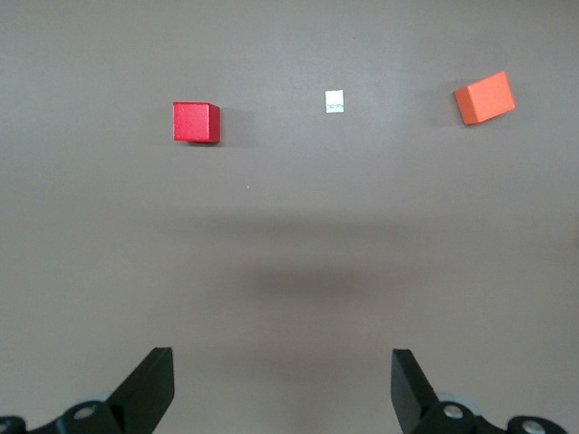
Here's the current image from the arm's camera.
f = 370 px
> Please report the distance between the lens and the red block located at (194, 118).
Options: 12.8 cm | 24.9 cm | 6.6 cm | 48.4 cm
48.4 cm
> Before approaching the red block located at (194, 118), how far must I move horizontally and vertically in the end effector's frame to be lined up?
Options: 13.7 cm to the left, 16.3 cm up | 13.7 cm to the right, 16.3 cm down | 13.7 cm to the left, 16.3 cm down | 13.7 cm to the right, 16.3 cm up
13.7 cm to the left, 16.3 cm up
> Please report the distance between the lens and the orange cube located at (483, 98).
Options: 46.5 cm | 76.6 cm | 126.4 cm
46.5 cm
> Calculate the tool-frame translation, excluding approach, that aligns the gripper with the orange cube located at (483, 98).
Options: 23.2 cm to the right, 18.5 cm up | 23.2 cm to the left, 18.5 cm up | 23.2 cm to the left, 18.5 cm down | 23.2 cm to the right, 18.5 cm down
23.2 cm to the right, 18.5 cm up
